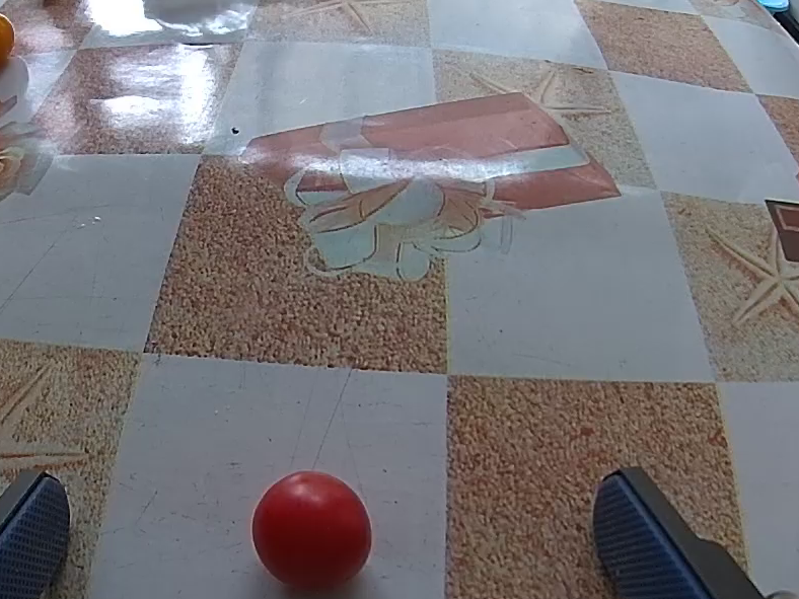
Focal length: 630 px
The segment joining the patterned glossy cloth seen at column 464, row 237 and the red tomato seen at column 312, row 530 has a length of 85 millimetres.
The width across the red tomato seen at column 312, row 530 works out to 19 millimetres.
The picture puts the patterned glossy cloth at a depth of 152 millimetres.
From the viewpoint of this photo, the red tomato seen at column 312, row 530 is 95 millimetres away.
